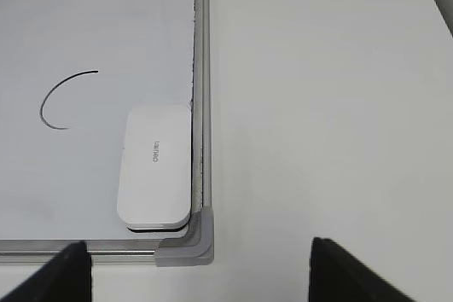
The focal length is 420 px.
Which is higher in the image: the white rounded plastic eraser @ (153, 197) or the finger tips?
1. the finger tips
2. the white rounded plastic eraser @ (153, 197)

2

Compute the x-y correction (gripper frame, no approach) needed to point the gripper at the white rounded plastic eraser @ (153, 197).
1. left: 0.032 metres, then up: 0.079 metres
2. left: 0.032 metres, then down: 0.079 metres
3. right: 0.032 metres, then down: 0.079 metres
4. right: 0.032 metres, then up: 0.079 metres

2

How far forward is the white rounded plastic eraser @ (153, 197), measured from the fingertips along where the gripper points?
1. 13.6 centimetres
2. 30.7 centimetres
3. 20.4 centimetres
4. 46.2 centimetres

3

